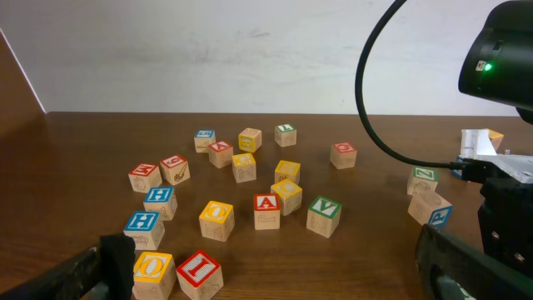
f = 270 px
### The cube at [145, 228] — depth? A rough figure will do.
Roughly 28cm.

### Compute the lateral displacement of the yellow corner block at [152, 262] from the center of the fingertips. A rough figure will do.
Probably 10cm left.

### What distance along the pointing axis separates the jaws from the yellow corner block at [152, 262]? A rough figure will do.
Something like 11cm.

### Looking at the wrist feed, should the fingers be moved up or down to point at the yellow corner block at [152, 262]?
I'd say down.

### Estimate how far the cube at [145, 228] sits to the left or right of the gripper tips. A rough figure will do.
Around 13cm left.

